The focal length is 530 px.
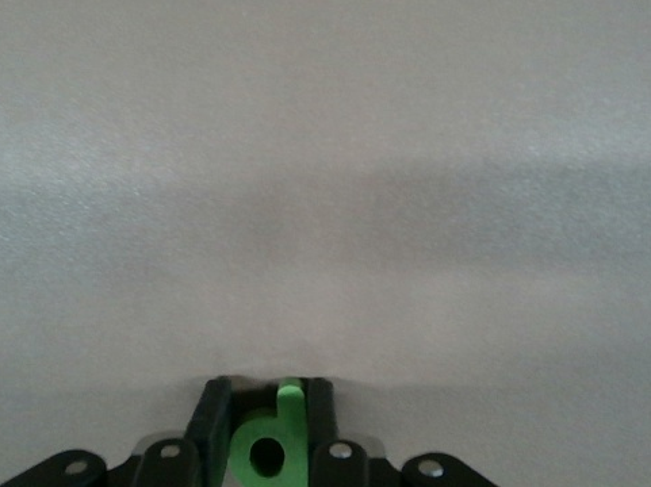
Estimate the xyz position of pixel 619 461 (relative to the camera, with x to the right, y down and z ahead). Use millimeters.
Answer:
(87, 65, 160)

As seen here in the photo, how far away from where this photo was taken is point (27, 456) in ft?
0.515

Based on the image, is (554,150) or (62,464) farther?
(554,150)

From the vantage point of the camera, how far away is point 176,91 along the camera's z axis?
15.1cm

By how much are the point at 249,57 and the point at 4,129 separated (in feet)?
0.251

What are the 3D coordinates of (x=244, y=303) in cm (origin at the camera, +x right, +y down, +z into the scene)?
(-2.4, 1.8, 15.5)

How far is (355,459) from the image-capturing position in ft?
0.383

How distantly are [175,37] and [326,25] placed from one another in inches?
1.75

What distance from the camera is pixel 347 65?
15.1 cm

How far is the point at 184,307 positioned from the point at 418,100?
9.2 centimetres

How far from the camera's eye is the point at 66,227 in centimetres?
15.3

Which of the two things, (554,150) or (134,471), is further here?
(554,150)

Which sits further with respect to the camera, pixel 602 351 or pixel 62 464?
pixel 602 351

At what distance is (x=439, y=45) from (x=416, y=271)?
2.59 inches

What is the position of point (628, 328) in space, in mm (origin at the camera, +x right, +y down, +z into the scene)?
(89, 25, 158)

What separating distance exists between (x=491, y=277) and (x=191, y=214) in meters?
0.090

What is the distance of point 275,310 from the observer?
0.155 metres

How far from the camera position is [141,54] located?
15.0 cm

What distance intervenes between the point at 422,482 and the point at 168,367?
0.083 metres

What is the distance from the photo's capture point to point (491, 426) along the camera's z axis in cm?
15.9

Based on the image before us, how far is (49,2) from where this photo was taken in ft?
0.488
